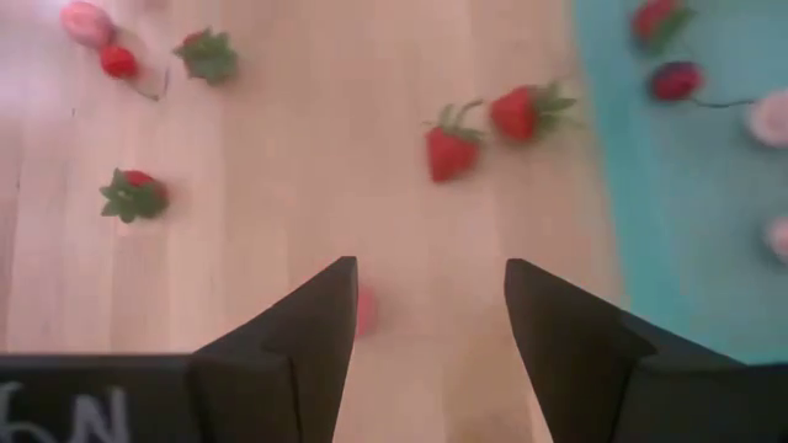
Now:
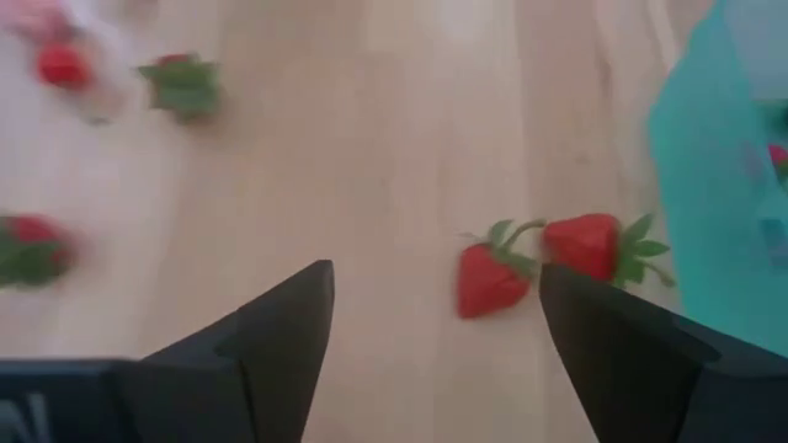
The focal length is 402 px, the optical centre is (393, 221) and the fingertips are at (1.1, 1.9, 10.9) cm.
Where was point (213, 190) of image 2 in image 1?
[249, 130]
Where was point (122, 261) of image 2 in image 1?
[202, 192]
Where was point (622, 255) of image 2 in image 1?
[539, 114]
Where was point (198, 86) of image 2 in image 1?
[219, 55]
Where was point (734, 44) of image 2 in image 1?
out of view
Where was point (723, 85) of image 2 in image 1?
out of view
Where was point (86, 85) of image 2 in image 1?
[139, 73]
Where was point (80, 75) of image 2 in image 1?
[133, 66]
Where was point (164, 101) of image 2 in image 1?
[197, 72]
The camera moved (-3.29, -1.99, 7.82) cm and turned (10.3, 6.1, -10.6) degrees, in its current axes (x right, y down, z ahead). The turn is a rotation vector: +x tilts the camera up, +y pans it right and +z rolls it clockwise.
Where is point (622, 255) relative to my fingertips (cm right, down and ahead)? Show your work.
In image 1: (539, 114)
Lens distortion: small
Without the rotation = (539, 114) rotated by (-10.3, -6.1, 10.6) degrees = (499, 213)
Parallax in x = 499 - 622 = -123 px
Pixels from centre = 499 - 393 = 106 px
Depth = (focal length * move right - pixels from centre * move ahead) / parallax = (402 * (-3.29) - 106 * 7.82) / (-123) = (-1322.58 - 828.92) / (-123) = -2151.5 / (-123) = 17.5 cm
Right of the camera = (x - centre x) * depth / focal length = (622 - 393) * 17.5 / 402 = 10.0 cm
Down from the camera = (y - centre y) * depth / focal length = (255 - 221) * 17.5 / 402 = 1.5 cm
Offset = (right, down, depth) - fingertips = (10.0, 1.5, 17.5) - (1.1, 1.9, 10.9) = (8.9, -0.4, 6.6) cm
Would closing now pinch that exact spot? no
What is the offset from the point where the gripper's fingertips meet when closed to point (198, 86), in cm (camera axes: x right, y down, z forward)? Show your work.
In image 1: (219, 55)
Lens distortion: small, but the point shifts too little to triangulate reliably
Depth ~ 21.9 cm
Right of the camera = (x - centre x) * depth / focal length = (198 - 393) * 21.9 / 402 = -10.6 cm
Down from the camera = (y - centre y) * depth / focal length = (86 - 221) * 21.9 / 402 = -7.4 cm
Offset = (right, down, depth) - fingertips = (-10.6, -7.4, 21.9) - (1.1, 1.9, 10.9) = (-11.7, -9.3, 11.0) cm
Would closing now pinch that exact spot? no
